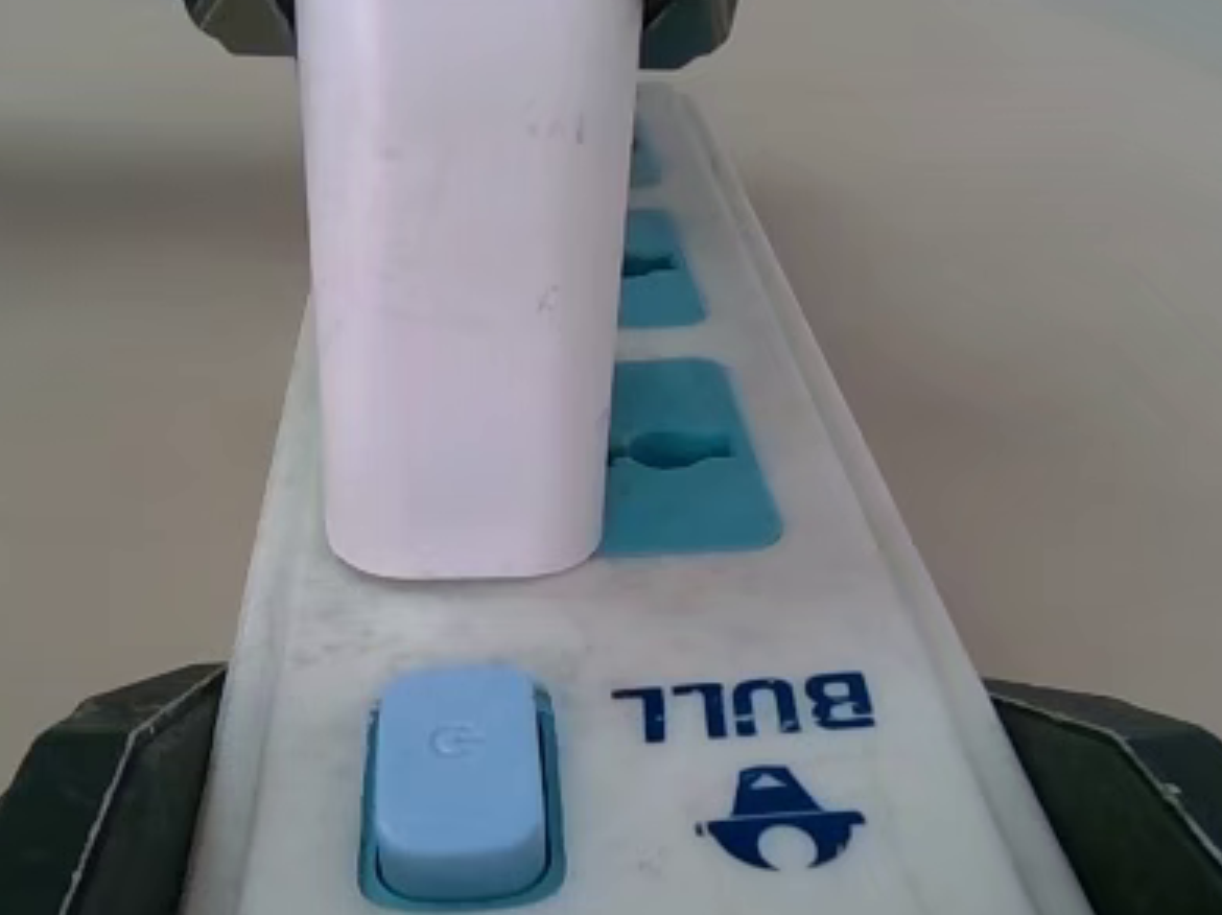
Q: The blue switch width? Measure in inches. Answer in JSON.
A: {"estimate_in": 0.5}
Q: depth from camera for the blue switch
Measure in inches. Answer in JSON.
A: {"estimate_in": 3.0}
